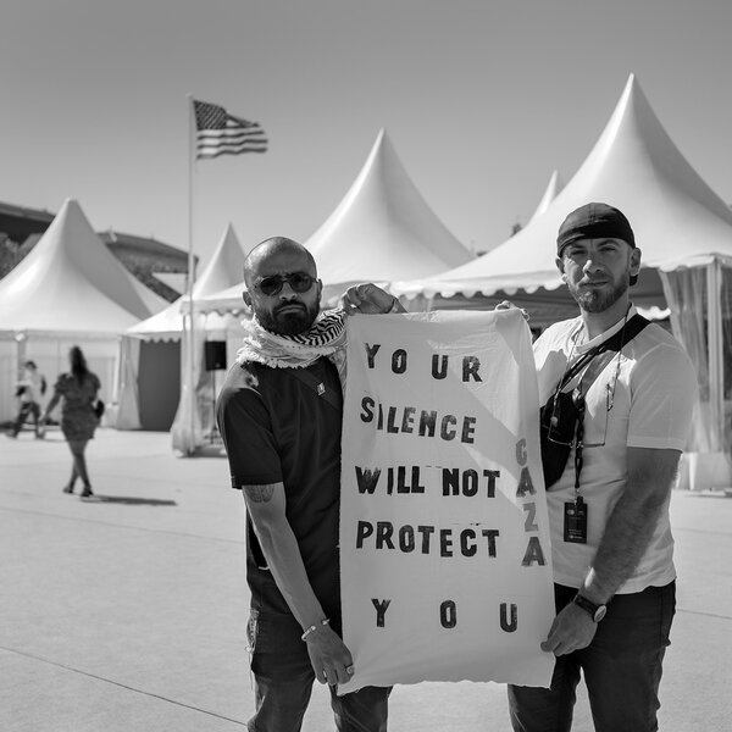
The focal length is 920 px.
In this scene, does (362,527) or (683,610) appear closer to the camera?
(362,527)

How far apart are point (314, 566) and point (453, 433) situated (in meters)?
0.50

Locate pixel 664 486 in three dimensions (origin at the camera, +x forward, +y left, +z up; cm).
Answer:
(216, -70, -28)

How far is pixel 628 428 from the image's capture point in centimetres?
220

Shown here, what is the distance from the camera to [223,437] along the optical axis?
2.22m

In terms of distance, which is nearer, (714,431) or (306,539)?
(306,539)

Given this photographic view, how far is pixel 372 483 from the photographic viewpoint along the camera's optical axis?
233 cm

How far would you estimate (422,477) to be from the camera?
2.35 meters

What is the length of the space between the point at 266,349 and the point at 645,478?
973mm

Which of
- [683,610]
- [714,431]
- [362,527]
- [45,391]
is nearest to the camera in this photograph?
[362,527]

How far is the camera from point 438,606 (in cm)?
229

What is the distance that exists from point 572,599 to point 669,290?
942 cm

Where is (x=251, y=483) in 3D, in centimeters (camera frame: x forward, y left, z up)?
(223, 28, -29)

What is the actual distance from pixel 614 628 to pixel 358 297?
42.3 inches

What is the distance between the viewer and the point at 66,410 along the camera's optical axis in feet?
34.8

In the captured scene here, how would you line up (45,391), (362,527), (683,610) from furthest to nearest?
(45,391), (683,610), (362,527)

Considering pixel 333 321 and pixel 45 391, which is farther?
pixel 45 391

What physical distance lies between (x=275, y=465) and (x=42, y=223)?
75.6 m

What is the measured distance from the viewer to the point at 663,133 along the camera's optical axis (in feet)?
45.1

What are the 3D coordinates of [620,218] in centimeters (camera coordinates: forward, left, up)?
(234, -65, 37)

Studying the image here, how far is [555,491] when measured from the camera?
2.36 meters

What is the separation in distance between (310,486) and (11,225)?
2936 inches

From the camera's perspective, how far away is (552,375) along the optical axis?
8.09ft
